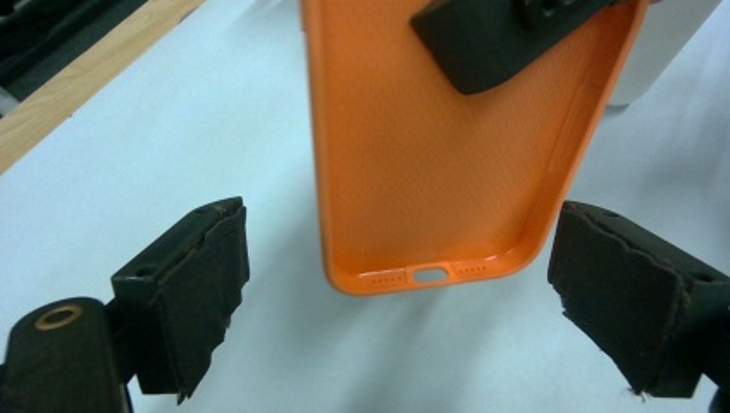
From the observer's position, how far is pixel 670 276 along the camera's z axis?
0.193ft

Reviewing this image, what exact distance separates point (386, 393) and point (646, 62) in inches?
8.73

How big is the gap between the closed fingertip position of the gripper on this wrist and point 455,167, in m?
0.027

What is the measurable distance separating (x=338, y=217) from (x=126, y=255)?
0.605 feet

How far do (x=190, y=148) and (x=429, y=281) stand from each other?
211mm

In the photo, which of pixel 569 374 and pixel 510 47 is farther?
pixel 569 374

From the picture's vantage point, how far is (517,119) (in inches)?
4.27

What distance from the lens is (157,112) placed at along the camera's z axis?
292 mm

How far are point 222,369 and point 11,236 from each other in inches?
7.44

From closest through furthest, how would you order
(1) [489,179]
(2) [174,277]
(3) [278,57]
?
(2) [174,277]
(1) [489,179]
(3) [278,57]

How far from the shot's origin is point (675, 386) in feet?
0.201

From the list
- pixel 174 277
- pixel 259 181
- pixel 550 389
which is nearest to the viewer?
pixel 174 277

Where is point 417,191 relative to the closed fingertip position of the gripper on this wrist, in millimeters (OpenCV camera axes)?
(7, -12, 6)

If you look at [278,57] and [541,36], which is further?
[278,57]

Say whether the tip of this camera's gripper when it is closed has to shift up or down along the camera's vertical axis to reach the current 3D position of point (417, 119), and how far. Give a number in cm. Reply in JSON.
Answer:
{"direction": "up", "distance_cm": 3.1}

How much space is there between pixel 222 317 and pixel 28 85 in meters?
1.822

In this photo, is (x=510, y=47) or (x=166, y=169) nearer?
(x=510, y=47)

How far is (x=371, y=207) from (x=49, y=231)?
0.254 m

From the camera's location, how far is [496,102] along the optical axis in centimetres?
10.4

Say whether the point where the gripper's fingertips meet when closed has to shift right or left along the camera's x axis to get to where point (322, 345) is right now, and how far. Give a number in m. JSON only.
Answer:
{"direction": "left", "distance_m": 0.032}

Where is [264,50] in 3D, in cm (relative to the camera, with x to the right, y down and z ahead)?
(-8.4, -13.0, 30.9)

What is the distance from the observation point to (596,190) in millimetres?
216

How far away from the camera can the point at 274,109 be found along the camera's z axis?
0.908 feet

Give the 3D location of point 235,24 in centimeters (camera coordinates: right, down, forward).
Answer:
(-11.6, -16.2, 33.1)

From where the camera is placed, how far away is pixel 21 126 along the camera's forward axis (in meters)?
0.337

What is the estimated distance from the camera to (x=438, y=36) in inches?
3.26

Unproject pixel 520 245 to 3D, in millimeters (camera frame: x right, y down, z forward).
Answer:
(59, 14, 142)
